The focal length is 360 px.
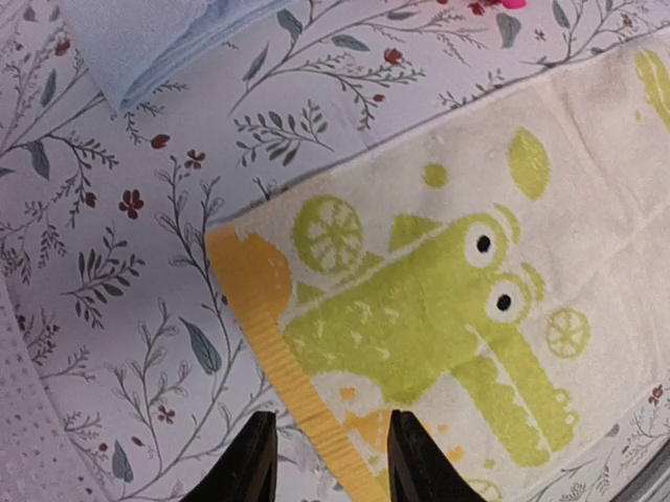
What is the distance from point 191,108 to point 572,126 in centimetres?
23.8

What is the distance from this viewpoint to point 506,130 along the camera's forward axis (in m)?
0.187

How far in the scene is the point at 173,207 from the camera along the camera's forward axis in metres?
0.182

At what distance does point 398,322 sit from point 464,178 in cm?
8.6

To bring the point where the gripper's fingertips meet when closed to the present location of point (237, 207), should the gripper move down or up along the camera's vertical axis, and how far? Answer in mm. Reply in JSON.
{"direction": "up", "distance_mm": 72}

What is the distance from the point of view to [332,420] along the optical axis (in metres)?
0.179

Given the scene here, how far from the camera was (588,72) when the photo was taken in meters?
0.190

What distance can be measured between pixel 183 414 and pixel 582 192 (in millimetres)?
277

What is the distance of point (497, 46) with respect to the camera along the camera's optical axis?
0.620ft

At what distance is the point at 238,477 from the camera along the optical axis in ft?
0.199

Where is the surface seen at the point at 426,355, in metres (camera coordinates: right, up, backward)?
(0.051, -0.058, -0.180)

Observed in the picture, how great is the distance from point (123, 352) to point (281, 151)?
5.83 inches

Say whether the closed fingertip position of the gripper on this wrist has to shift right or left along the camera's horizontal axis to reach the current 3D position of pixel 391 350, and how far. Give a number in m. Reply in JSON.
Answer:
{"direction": "right", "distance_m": 0.031}

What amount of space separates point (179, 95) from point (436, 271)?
176 mm

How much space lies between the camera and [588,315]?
7.22 inches

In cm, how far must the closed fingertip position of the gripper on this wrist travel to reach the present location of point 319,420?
9.6

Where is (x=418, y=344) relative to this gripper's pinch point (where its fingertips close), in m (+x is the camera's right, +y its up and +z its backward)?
(0.045, 0.000, -0.087)

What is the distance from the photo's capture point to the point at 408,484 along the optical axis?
0.064 m

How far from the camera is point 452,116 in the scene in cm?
18.6

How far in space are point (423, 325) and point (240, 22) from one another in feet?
0.662

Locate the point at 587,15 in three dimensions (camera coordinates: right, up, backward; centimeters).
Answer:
(20.5, 18.5, -19.2)

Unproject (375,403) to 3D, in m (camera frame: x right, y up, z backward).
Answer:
(0.024, -0.085, -0.180)
